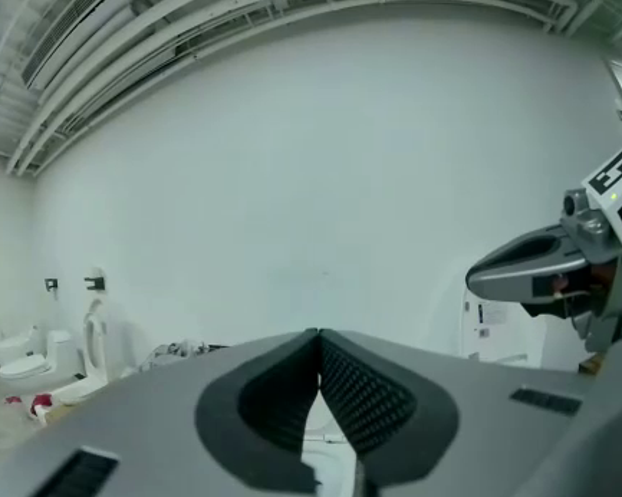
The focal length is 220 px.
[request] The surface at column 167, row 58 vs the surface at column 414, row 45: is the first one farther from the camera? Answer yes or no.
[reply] Yes.
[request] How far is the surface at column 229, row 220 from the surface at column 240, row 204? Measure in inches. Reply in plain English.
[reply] From the surface at column 229, row 220 to the surface at column 240, row 204 it is 4.1in.
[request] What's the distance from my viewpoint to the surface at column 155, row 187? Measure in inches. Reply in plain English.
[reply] The surface at column 155, row 187 has a depth from the camera of 47.1in.
